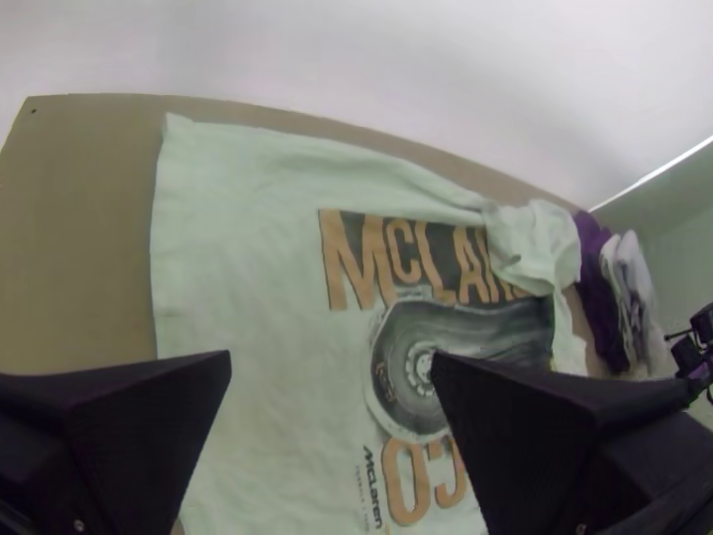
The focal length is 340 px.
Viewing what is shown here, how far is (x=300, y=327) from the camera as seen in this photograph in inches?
11.75

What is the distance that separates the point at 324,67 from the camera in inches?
18.04

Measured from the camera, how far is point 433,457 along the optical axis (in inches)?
12.38

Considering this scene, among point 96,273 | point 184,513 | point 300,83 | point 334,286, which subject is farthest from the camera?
point 300,83

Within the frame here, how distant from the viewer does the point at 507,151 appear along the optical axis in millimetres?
708

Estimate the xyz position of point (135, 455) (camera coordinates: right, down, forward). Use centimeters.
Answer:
(-4.4, 3.9, 5.1)

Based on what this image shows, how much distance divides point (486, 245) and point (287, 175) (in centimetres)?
29.6

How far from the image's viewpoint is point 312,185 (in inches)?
14.17

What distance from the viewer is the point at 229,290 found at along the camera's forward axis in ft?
0.92

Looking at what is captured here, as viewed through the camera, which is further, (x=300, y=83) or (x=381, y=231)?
(x=300, y=83)

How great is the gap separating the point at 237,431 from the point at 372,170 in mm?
324

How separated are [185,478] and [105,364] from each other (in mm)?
204

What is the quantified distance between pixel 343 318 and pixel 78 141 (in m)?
0.33

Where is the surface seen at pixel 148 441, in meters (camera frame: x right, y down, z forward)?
(-0.044, 0.037, 0.056)

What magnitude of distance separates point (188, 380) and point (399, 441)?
282mm

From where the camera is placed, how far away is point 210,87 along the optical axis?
444 millimetres

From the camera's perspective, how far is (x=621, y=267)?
1.653 feet

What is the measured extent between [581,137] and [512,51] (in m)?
0.37

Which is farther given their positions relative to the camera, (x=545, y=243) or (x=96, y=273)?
(x=545, y=243)

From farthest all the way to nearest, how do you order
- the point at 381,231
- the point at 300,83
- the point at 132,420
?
the point at 300,83
the point at 381,231
the point at 132,420

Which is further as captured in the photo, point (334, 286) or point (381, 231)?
point (381, 231)

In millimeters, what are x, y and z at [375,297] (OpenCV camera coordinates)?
(20, 31, 347)

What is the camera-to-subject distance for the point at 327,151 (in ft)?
1.27
